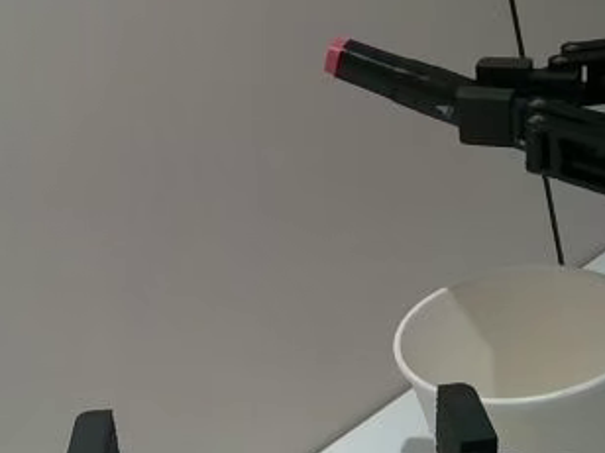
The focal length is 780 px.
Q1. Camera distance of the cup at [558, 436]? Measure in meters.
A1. approx. 0.249 meters

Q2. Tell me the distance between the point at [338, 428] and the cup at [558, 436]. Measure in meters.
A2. approx. 0.201 meters

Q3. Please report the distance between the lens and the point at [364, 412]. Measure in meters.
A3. approx. 0.444 meters

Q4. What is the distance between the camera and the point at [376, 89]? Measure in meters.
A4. approx. 0.275 meters

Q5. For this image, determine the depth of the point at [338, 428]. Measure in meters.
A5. approx. 0.436 meters

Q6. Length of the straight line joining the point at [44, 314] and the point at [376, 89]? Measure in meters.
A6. approx. 0.170 meters

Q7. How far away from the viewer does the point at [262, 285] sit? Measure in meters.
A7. approx. 0.390 meters

